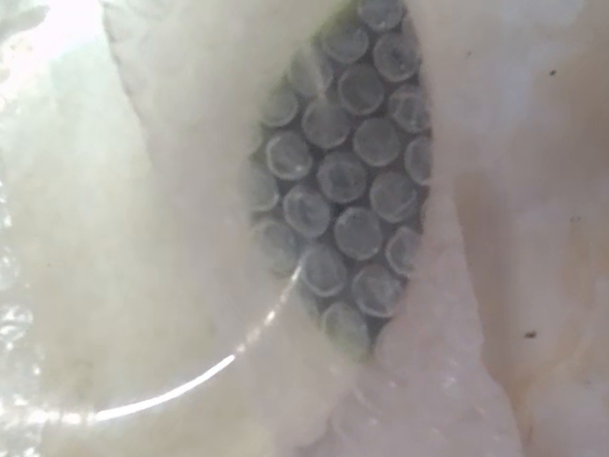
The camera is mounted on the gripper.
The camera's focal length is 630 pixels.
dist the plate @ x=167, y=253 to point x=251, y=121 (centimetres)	4
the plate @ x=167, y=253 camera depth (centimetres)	15
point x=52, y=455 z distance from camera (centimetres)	14
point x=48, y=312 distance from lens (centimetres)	14
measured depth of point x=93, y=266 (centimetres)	15
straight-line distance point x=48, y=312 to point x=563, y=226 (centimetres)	12
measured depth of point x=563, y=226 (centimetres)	15
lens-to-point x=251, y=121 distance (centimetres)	15
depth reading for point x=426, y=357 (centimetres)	15
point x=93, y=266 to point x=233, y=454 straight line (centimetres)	5
